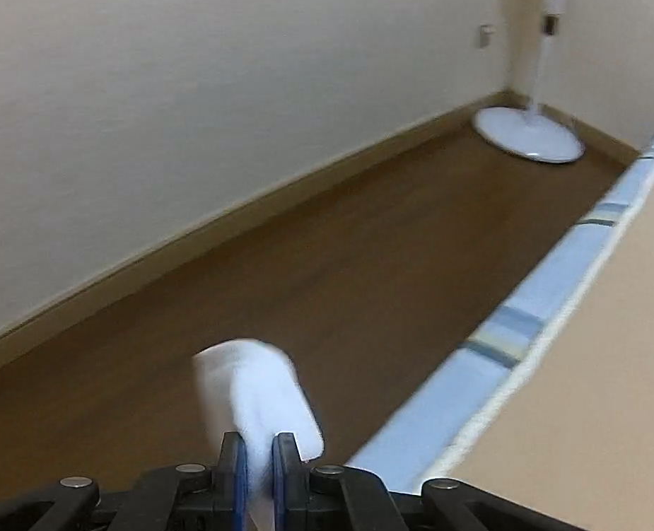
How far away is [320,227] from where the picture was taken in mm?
1363

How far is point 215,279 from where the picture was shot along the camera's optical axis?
1.20m

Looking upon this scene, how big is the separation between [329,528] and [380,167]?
61.91 inches

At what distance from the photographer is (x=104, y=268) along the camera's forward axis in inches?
41.73

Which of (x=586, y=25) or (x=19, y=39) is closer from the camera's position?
(x=19, y=39)

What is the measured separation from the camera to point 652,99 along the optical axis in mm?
1563

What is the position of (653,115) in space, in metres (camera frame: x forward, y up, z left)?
(1.591, 0.567, -1.198)

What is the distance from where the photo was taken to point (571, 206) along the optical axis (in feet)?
5.01

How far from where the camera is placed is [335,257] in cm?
127.3

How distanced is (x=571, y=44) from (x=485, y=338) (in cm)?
165.3

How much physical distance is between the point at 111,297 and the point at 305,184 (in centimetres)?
59.8

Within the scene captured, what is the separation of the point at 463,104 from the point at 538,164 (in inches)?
13.51

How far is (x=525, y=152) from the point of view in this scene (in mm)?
1698

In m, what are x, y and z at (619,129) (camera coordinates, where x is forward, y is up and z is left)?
(1.714, 0.528, -1.104)

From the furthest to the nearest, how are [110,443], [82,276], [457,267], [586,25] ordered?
[586,25], [457,267], [82,276], [110,443]

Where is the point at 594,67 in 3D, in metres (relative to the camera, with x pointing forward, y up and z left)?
(1.637, 0.731, -0.983)

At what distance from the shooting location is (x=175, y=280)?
3.900 feet

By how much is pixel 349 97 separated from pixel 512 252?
59.4 cm

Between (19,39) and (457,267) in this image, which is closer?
(19,39)

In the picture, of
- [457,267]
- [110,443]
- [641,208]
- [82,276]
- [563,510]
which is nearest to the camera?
[563,510]

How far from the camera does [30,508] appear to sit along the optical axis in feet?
0.25

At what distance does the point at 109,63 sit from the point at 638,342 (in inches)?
35.87

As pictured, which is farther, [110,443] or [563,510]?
[110,443]
